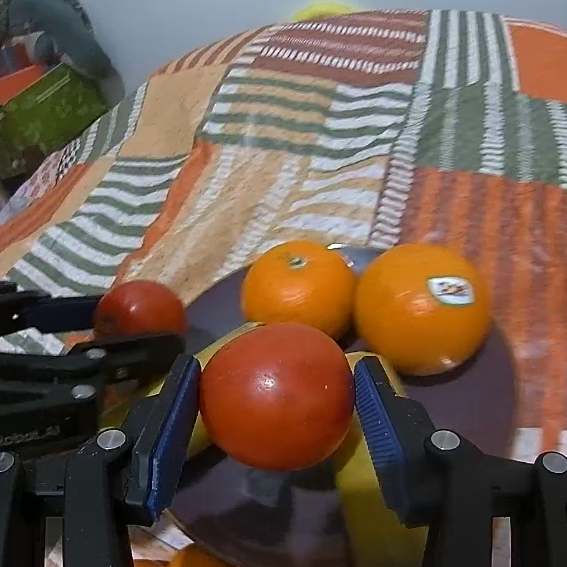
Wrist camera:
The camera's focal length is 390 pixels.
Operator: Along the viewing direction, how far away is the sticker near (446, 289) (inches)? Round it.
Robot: about 6 in
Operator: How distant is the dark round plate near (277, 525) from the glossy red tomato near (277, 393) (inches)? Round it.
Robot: about 3 in
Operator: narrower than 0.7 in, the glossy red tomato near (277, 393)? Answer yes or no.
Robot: no
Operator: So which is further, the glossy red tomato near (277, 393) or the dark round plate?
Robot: the dark round plate
